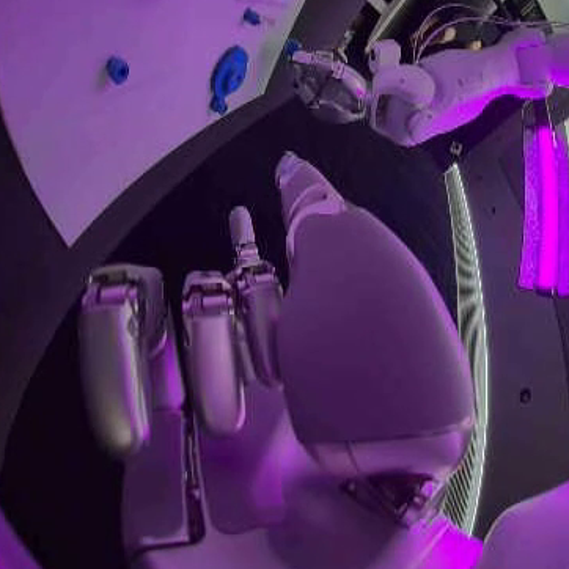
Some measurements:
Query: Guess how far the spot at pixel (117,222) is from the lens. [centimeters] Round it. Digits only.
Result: 22
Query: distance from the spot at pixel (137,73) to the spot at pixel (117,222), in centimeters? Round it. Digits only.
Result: 17
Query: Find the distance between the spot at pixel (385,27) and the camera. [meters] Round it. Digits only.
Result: 0.91
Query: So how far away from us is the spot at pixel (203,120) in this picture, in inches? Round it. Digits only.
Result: 10
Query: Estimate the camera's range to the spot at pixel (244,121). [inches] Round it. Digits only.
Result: 15
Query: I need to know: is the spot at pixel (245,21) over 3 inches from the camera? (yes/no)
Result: Yes.
